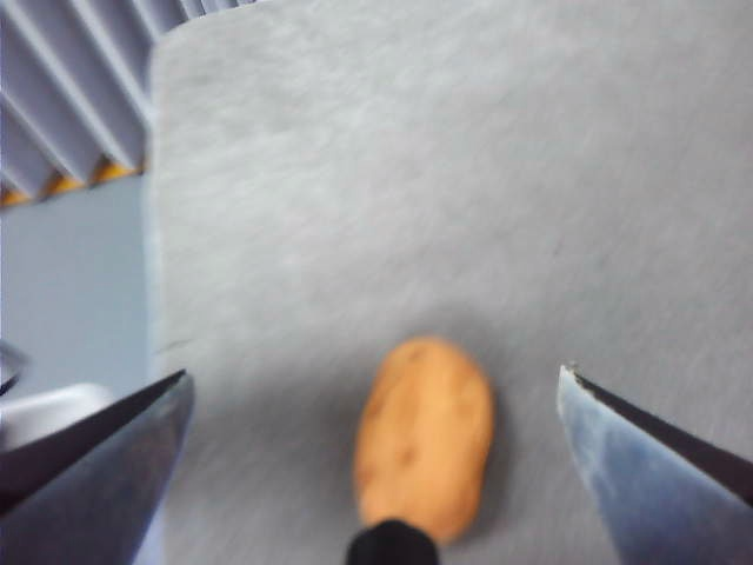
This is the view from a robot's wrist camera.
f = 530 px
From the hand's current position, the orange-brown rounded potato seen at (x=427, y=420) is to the right.
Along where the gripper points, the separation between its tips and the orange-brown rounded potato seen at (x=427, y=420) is 3 inches.
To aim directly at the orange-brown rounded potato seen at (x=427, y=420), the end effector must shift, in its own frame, down.
